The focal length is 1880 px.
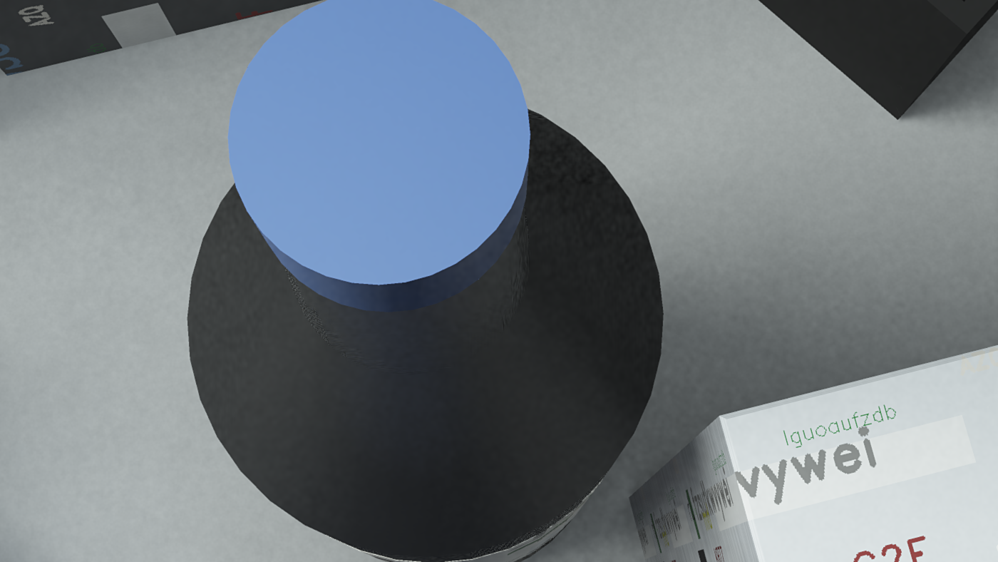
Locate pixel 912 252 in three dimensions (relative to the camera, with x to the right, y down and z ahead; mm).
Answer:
(108, -7, 491)

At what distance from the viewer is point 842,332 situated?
487 millimetres

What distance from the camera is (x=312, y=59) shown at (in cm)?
18.8

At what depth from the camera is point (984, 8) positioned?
42.4 cm

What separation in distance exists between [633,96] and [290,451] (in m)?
0.24

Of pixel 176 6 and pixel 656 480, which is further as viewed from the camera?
pixel 176 6

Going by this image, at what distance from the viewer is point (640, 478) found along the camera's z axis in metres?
0.48

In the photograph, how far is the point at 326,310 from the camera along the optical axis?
0.22 metres

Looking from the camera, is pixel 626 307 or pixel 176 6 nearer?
pixel 626 307

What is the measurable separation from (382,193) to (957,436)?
12.7 cm

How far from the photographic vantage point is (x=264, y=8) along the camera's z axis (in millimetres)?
497

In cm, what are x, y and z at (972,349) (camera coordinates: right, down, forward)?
(12.3, 1.8, 48.6)

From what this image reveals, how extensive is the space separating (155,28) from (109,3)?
0.03m

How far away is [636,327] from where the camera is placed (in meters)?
0.29

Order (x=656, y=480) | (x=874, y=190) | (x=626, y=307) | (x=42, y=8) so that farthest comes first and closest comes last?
(x=874, y=190), (x=42, y=8), (x=656, y=480), (x=626, y=307)

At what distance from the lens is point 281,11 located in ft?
1.65

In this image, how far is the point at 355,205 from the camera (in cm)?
18.5

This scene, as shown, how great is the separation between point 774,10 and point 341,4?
0.33 meters

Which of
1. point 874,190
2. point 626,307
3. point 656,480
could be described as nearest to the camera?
point 626,307

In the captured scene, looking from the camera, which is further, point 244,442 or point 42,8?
point 42,8

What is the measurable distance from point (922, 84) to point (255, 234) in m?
0.24

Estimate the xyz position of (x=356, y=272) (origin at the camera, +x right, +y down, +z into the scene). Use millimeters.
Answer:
(-14, -1, 184)
